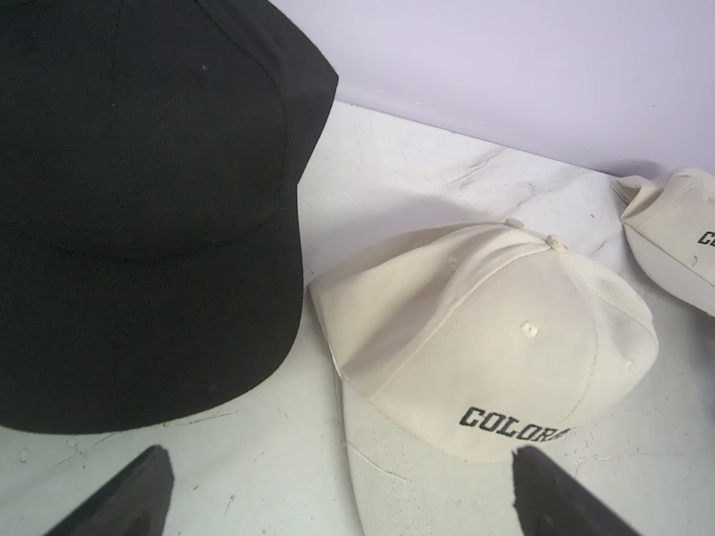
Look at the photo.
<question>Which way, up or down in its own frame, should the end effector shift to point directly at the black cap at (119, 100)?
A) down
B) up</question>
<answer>B</answer>
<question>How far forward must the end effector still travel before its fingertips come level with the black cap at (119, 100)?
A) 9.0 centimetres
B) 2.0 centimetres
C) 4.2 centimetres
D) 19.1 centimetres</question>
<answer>A</answer>
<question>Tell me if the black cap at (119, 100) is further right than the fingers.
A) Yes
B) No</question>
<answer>B</answer>
